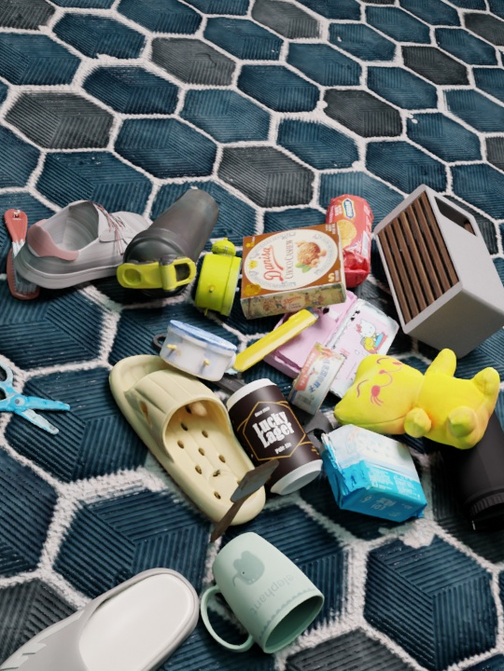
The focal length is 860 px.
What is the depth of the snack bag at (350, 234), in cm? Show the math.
Edges: (336, 196), (363, 281)
Actual span across the view ~ 14.0 cm
Span in the image = sqrt((363 - 336)**2 + (281 - 196)**2) = 89 px
Distance = focal length * actual span / span in the image = 860 * 14.0 / 89 = 135.3 cm
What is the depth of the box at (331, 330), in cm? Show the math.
Edges: (293, 377), (370, 304)
Actual span across the view ~ 15.2 cm
Span in the image = sqrt((370 - 293)**2 + (377 - 304)**2) = 106 px
Distance = focal length * actual span / span in the image = 860 * 15.2 / 106 = 123.3 cm
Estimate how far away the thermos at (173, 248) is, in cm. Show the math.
Edges: (199, 189), (157, 295)
Actual span across the view ~ 15.8 cm
Span in the image = sqrt((199 - 157)**2 + (295 - 189)**2) = 114 px
Distance = focal length * actual span / span in the image = 860 * 15.8 / 114 = 119.2 cm
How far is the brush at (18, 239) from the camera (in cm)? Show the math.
Edges: (11, 208), (26, 300)
Actual span across the view ~ 12.5 cm
Span in the image = sqrt((26 - 11)**2 + (300 - 208)**2) = 93 px
Distance = focal length * actual span / span in the image = 860 * 12.5 / 93 = 115.6 cm
